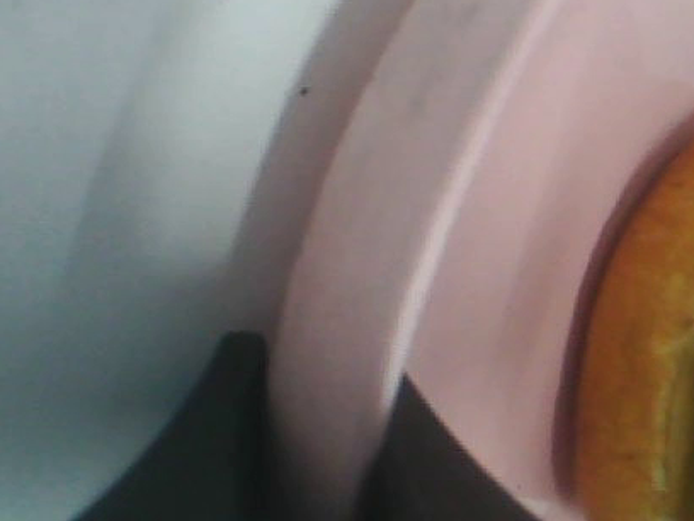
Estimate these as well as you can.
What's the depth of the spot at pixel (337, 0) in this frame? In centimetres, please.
10.5

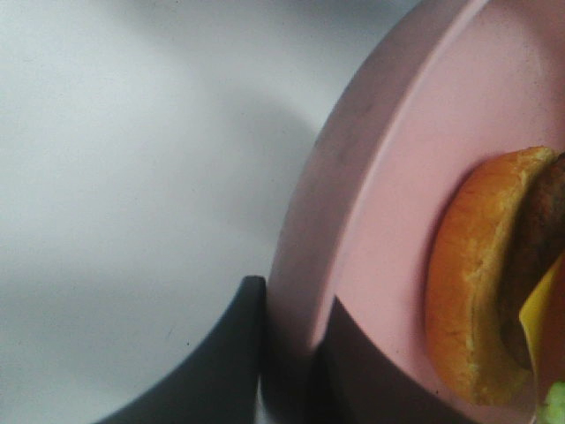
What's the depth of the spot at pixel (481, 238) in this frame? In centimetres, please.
13.6

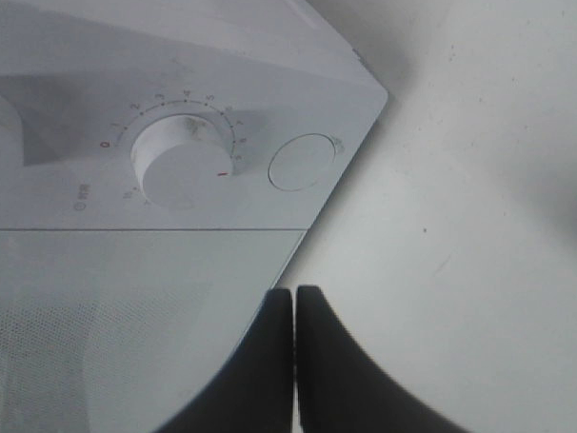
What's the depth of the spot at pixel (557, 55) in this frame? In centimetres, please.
17.6

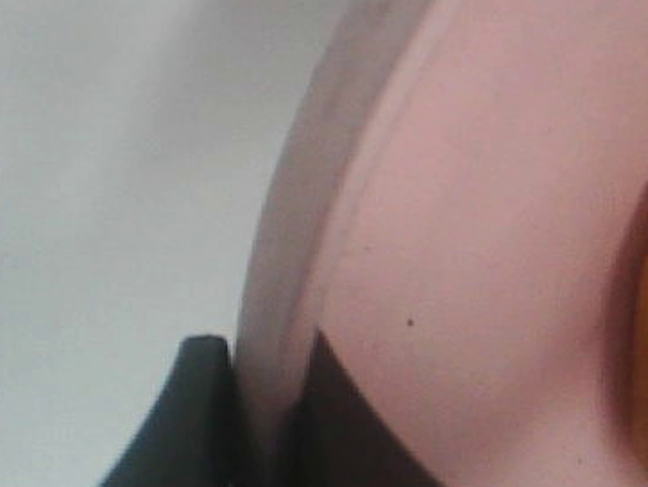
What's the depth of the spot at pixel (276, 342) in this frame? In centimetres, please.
9.6

